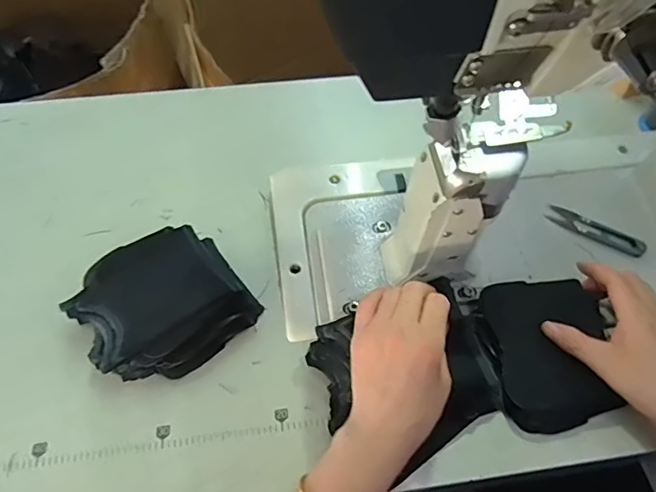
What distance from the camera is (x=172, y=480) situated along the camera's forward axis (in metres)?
0.414

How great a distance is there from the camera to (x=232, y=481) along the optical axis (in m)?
0.408

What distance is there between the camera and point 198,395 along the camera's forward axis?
452mm

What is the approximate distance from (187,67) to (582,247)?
97.6 centimetres

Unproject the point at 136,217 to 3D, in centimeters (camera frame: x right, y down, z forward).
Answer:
(-21.3, -3.2, 57.1)

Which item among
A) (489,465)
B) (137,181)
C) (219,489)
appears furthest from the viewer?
(137,181)

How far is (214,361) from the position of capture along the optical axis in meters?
0.471

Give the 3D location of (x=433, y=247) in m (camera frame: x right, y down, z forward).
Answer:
(0.089, 0.001, 0.422)

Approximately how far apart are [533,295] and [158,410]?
35.2 centimetres

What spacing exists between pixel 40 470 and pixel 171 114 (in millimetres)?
426

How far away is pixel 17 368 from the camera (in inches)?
18.30

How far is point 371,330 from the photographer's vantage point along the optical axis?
0.381m

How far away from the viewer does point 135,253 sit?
0.486m

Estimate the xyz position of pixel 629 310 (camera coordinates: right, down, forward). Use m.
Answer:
(0.251, 0.054, 0.413)

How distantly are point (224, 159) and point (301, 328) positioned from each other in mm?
250

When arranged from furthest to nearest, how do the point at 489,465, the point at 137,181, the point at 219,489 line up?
the point at 137,181, the point at 489,465, the point at 219,489

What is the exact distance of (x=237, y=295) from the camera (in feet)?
1.527

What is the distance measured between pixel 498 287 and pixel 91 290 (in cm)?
37.2

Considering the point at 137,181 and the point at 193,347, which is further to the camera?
the point at 137,181

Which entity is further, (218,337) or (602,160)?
(602,160)

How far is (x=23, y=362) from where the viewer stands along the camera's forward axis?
0.466 m

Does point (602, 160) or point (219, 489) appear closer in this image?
point (219, 489)

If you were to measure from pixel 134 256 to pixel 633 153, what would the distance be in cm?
55.0
